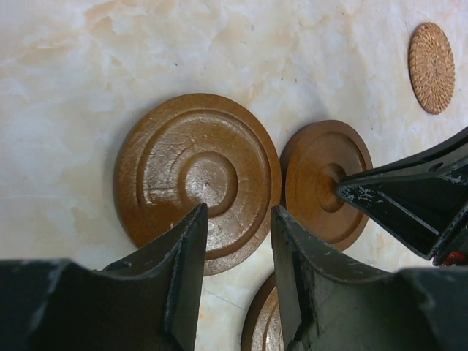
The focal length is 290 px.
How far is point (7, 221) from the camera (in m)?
0.128
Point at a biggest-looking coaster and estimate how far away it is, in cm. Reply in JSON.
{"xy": [197, 179], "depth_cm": 17.0}
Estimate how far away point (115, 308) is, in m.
0.047
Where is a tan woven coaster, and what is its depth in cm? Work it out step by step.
Pixel: (431, 67)
Edges: (428, 22), (435, 114)
Size in the image = √((435 − 428)² + (114 − 22)²) = 92 px
Actual size ≈ 10.8 cm
Distance = focal length × actual size ÷ size in the image = 290 × 10.8 ÷ 92 = 34.0 cm
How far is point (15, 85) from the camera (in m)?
0.130
